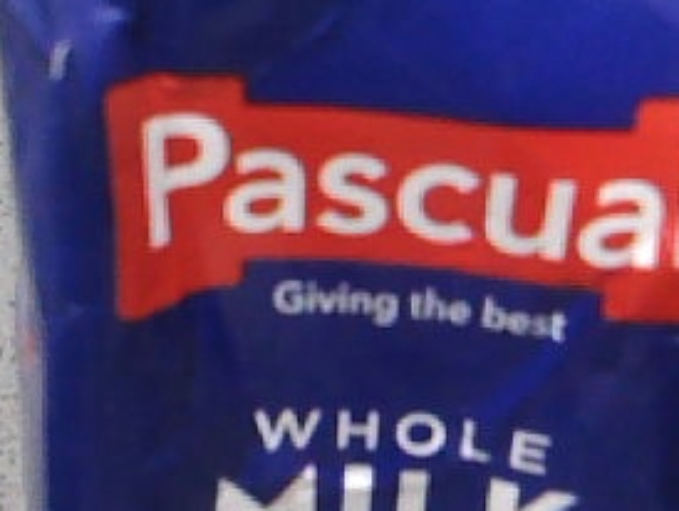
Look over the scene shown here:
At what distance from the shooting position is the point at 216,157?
96 millimetres

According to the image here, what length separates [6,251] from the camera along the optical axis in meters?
0.375

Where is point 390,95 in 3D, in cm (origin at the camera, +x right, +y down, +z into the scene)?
(0.4, -1.2, 9.3)

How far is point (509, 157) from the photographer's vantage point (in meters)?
0.096

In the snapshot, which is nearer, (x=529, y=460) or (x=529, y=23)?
(x=529, y=23)

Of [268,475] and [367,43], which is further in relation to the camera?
[268,475]

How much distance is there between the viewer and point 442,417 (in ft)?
0.367

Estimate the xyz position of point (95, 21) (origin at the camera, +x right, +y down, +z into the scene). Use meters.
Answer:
(-0.018, -0.017, 0.088)

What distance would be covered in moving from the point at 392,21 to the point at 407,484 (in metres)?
0.047

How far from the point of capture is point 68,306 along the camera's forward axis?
0.329 feet

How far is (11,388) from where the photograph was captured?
0.325m

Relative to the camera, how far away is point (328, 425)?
0.112m

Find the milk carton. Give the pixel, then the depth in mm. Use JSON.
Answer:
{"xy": [415, 348], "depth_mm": 107}

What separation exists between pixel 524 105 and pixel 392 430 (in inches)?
1.37

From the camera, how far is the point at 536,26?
90 mm

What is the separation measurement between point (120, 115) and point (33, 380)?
0.031m

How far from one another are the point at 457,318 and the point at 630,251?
16 mm
